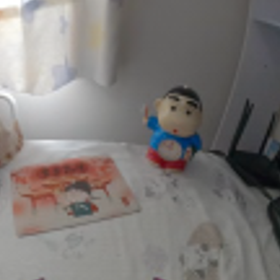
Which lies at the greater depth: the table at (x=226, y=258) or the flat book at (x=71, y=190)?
the flat book
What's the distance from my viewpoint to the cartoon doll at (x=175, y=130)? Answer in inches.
20.8 inches
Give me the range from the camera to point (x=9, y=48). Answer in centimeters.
58.0 centimeters
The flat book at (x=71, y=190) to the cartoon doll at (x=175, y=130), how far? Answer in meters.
0.272 meters
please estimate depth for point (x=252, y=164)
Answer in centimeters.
69.6 centimeters
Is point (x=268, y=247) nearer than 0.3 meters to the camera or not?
no
